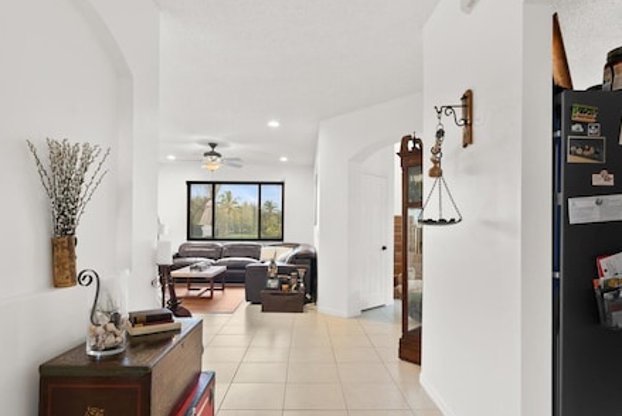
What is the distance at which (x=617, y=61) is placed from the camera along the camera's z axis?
6.39 feet

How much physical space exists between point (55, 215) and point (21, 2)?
92 centimetres

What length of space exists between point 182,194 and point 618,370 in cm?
960

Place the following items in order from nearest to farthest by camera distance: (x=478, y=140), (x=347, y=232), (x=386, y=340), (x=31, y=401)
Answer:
(x=31, y=401) → (x=478, y=140) → (x=386, y=340) → (x=347, y=232)

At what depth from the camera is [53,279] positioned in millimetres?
1892

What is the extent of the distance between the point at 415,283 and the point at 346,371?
1.02m

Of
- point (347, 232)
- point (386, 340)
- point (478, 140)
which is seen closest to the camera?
point (478, 140)

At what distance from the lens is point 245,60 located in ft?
13.5

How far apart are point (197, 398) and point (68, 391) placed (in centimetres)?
75

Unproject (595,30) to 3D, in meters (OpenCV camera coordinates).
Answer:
(2.25, -1.40, 3.34)

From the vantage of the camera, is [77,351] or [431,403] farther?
[431,403]

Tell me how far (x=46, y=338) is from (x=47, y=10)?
151 centimetres

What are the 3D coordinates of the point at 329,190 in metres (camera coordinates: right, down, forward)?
(0.27, -0.25, 6.14)

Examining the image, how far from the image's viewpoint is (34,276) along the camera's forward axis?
179cm

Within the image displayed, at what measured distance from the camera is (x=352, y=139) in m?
5.85

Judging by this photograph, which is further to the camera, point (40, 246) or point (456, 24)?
point (456, 24)

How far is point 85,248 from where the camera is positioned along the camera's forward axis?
224 centimetres

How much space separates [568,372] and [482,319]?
49cm

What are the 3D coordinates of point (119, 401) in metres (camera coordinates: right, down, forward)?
(-0.76, 0.77, 1.59)

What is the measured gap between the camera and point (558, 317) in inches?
71.5

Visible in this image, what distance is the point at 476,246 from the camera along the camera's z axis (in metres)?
2.32

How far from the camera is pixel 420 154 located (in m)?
3.83

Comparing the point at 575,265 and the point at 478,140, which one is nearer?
the point at 575,265
